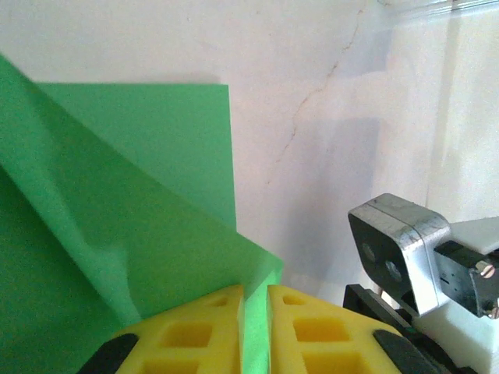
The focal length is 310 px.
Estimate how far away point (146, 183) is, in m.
0.07
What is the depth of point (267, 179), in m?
0.14
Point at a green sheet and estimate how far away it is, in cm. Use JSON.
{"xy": [151, 251], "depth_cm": 7.3}
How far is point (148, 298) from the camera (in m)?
0.07
